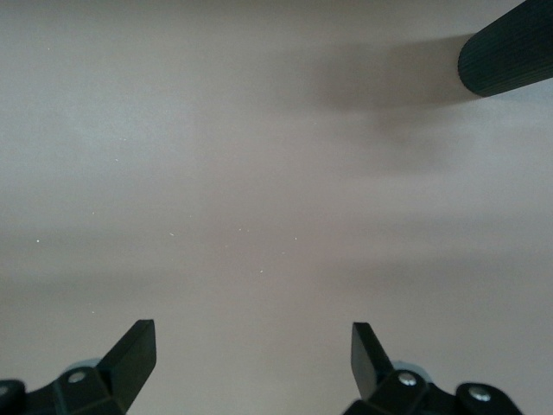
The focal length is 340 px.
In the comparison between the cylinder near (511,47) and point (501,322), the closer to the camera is the cylinder near (511,47).
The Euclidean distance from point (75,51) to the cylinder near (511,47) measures 58.2 cm.
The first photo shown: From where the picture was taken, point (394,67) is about 49.9 cm away.
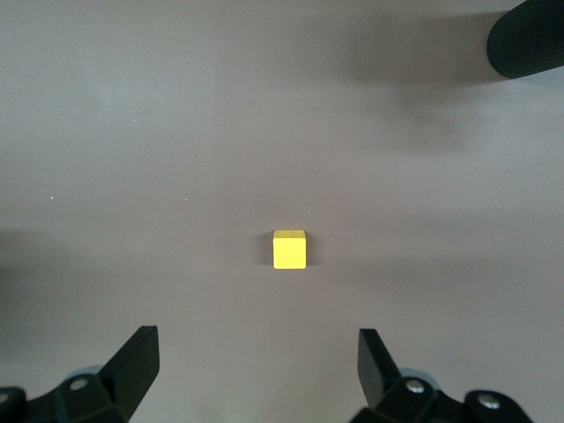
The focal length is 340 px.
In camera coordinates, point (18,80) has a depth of 51.6 cm.
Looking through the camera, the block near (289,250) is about 51.6 cm away.
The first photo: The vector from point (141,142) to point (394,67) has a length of 40.3 cm.
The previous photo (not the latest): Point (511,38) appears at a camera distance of 36.6 cm.
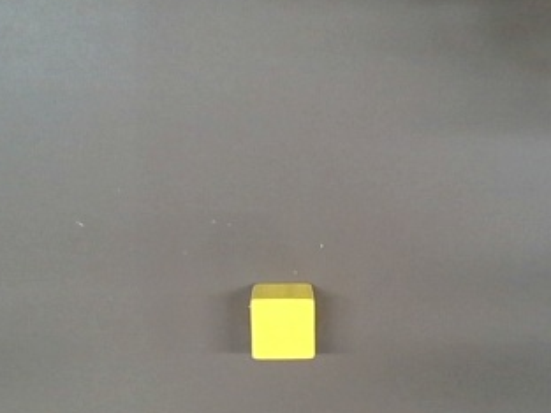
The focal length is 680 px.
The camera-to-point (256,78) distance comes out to 54.5 cm.
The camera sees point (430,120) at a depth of 54.7 cm.
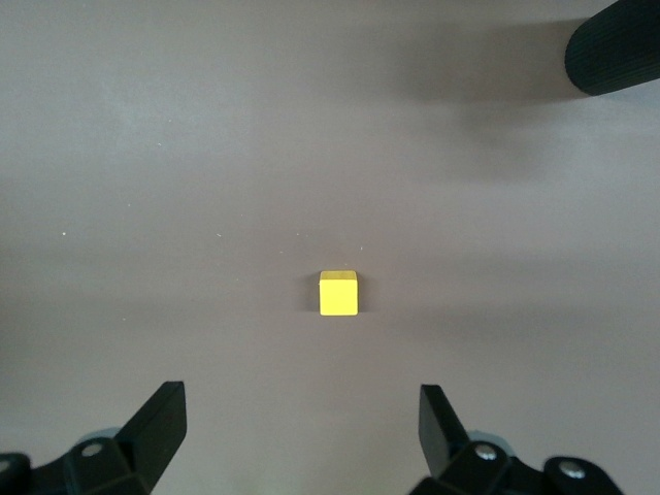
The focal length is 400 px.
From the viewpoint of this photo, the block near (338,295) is 52.1 cm away.
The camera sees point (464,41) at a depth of 50.4 cm.
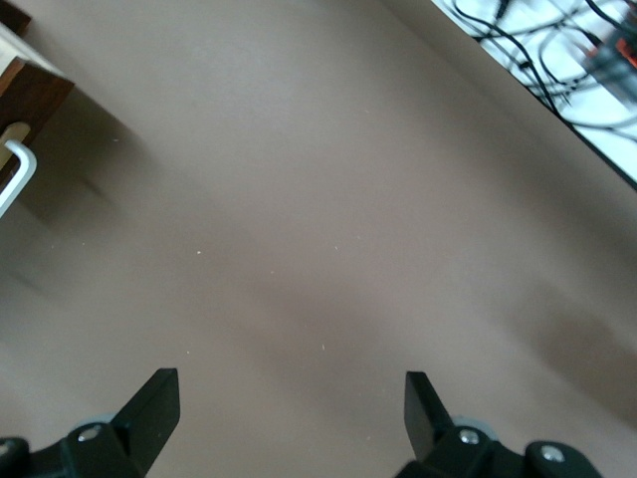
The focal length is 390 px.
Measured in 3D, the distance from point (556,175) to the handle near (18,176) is 64.7 cm.
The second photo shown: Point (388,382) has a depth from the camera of 11.3 cm.
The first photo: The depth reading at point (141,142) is 51.8 cm.
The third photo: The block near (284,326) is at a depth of 52.0 cm.
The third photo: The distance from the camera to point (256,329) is 52.1 cm.
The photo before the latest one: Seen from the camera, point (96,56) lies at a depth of 51.4 cm.
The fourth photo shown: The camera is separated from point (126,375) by 60.6 cm.
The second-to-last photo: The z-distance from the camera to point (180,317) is 58.5 cm.
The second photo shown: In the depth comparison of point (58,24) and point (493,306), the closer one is point (58,24).
